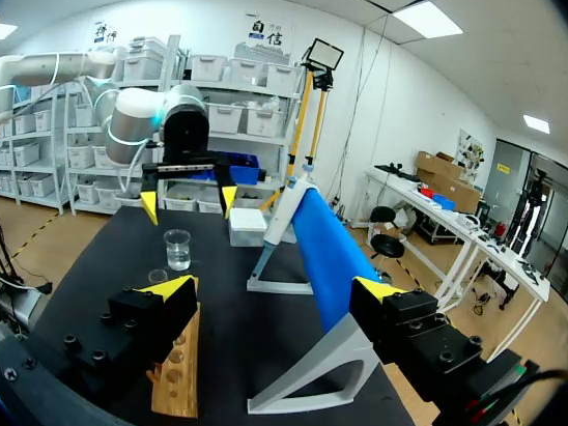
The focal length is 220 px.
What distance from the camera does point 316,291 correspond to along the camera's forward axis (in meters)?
0.212

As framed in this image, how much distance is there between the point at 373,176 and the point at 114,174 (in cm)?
269.1

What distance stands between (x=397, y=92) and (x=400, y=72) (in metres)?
0.333

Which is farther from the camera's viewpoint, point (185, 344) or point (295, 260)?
point (295, 260)

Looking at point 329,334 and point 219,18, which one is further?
point 219,18

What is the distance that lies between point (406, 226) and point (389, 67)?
7.171 feet

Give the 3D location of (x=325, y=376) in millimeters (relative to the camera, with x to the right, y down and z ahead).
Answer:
(75, 284, 296)

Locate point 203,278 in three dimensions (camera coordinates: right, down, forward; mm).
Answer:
(-188, 156, 477)

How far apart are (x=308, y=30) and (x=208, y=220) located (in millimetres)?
2413

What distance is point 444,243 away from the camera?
2716mm

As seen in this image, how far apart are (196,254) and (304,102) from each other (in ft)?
4.886

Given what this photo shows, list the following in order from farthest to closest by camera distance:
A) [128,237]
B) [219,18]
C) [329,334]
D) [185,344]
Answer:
[219,18] → [128,237] → [185,344] → [329,334]

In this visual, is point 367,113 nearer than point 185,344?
No

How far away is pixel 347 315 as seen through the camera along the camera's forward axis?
141mm

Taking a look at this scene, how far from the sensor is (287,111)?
2107 mm

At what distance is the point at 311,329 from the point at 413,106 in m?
3.289

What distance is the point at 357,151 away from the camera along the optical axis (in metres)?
2.602

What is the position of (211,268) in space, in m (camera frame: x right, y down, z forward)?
(-0.179, 0.141, 0.515)

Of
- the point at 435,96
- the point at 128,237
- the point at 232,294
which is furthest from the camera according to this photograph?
the point at 435,96

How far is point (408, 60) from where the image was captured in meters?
2.175

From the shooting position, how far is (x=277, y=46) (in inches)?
72.99

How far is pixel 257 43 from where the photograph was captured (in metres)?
1.801

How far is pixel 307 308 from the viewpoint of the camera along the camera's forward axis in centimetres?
45.2
